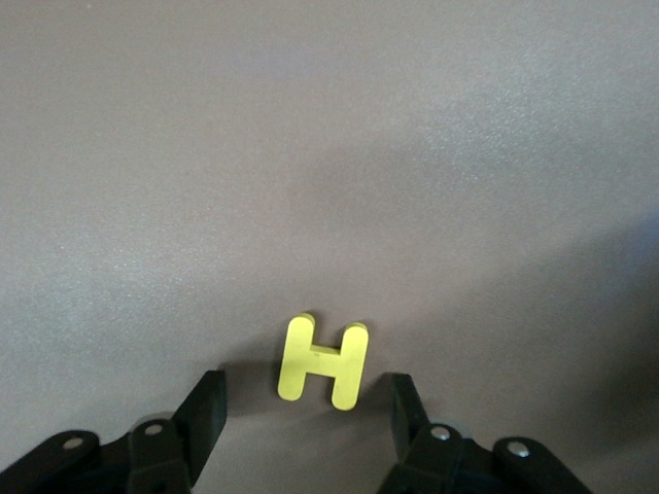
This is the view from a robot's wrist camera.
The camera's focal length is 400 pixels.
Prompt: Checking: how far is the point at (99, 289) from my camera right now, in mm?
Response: About 152 millimetres.

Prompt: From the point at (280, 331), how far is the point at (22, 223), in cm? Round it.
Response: Around 11 centimetres, point to point.

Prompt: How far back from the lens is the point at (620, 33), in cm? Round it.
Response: I'd estimate 15 centimetres.

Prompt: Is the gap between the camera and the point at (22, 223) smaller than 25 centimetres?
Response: yep

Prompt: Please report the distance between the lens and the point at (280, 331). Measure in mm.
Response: Close to 153 millimetres.

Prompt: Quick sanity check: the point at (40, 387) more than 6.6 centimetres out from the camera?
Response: yep

